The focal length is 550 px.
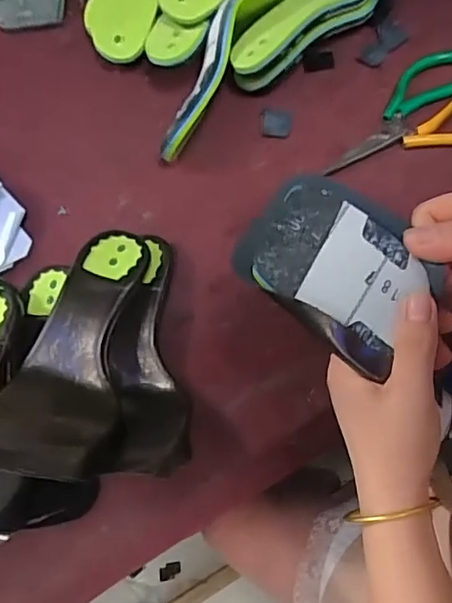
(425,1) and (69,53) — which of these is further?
(69,53)

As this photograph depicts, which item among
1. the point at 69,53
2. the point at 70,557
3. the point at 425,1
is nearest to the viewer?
the point at 70,557

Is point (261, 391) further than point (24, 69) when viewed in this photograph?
No

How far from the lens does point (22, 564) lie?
1.347 feet

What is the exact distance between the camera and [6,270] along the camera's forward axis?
21.73 inches

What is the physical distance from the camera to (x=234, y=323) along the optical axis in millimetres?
477

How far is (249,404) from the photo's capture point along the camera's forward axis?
441 mm

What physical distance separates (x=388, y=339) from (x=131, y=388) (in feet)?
0.760

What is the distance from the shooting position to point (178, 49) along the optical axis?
1.835ft

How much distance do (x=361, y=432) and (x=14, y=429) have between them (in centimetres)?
22.8

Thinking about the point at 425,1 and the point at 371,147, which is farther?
the point at 425,1

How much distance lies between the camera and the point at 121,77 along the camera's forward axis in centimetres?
62.6

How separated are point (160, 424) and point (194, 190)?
22.9 centimetres

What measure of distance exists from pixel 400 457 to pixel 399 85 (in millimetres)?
396

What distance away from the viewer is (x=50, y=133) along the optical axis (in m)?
0.628

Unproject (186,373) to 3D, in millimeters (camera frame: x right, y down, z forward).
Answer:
(-26, 63, 456)

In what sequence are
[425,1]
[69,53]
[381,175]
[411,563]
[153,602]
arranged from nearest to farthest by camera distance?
[411,563], [381,175], [425,1], [69,53], [153,602]

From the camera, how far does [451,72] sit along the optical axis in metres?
0.531

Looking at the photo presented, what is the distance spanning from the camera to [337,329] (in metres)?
0.274

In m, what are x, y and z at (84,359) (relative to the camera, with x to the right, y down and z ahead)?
(-0.099, 0.049, 0.436)

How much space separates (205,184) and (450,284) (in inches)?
11.42

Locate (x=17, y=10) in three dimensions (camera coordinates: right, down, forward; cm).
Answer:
(-20.2, -29.3, 68.4)

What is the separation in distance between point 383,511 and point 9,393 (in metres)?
0.269
